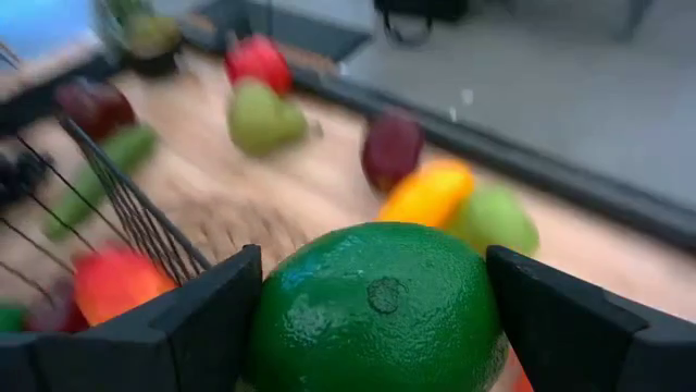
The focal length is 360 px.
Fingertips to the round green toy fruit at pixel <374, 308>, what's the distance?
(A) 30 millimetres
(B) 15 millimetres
A
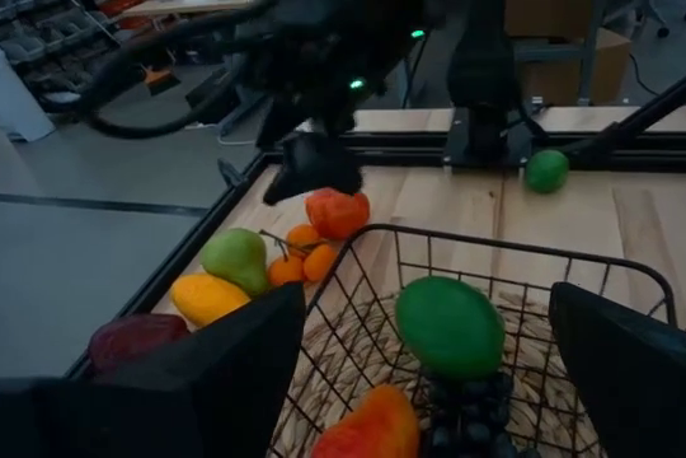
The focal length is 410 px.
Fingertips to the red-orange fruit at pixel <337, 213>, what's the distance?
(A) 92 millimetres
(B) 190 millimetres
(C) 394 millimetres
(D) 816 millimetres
C
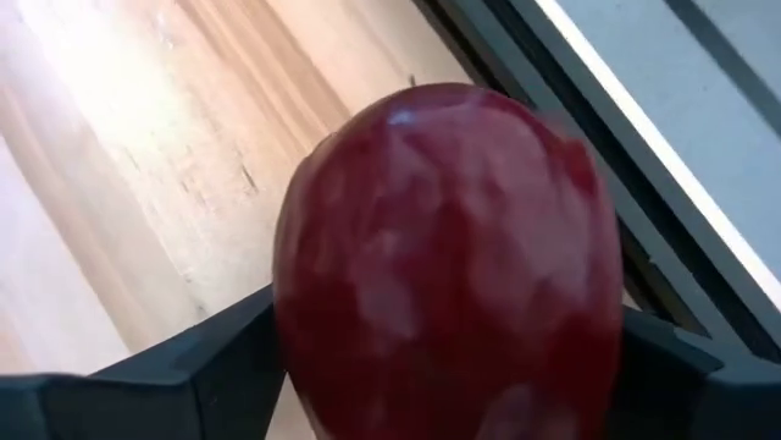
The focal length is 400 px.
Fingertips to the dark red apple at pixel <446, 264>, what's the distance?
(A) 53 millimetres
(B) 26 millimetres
A
